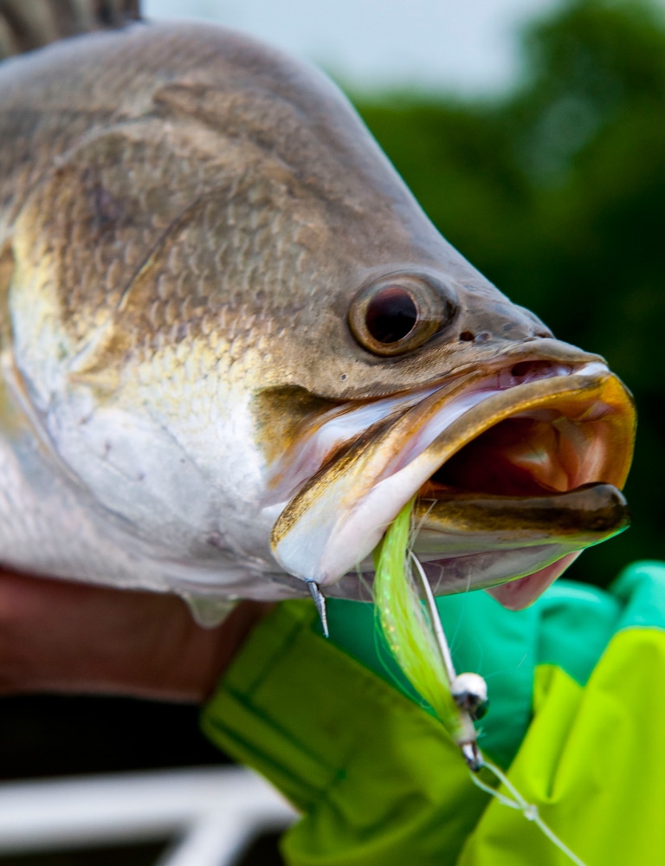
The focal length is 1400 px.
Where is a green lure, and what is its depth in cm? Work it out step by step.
Location: (413, 627)
Edge pixels: (385, 533), (458, 743)
Span in pixels = √((458 - 385)² + (743 - 533)²) = 222 px
Actual span ≈ 5.3 cm
Distance from the camera = focal length × actual span / span in pixels = 1400 × 5.3 / 222 = 33.4 cm
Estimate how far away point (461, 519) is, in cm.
32.1
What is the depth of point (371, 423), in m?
0.345
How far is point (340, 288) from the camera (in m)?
0.371
